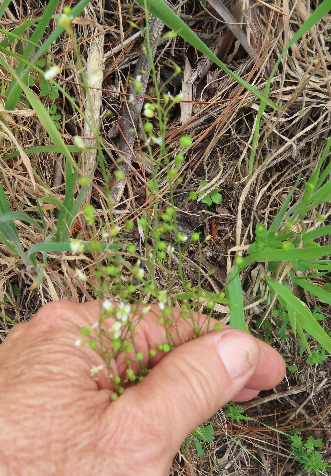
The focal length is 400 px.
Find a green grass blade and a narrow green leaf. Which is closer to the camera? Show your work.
Green grass blade: pixel (46, 150), depth ~ 25.3 cm
Narrow green leaf: pixel (67, 247), depth ~ 22.4 cm
Depths: 22.4 < 25.3
Closer: narrow green leaf
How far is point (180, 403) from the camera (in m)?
0.202
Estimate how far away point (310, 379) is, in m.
0.339
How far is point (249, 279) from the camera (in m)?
0.317
